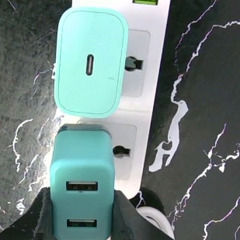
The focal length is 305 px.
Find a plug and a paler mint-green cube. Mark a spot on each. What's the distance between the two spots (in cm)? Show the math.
Plug: at (82, 170), depth ≈ 11.8 cm
Paler mint-green cube: at (91, 61), depth ≈ 12.0 cm
Offset across the image ≈ 4.3 cm
Depth offset = 12.0 - 11.8 = 0.2 cm
Distance = sqrt(offset across the image^2 + depth offset^2) = sqrt(4.3^2 + 0.2^2) = 4.3 cm
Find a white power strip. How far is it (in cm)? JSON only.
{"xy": [150, 52], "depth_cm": 15.6}
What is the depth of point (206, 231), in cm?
22.8
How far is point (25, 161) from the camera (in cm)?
21.4
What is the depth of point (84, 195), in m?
0.122
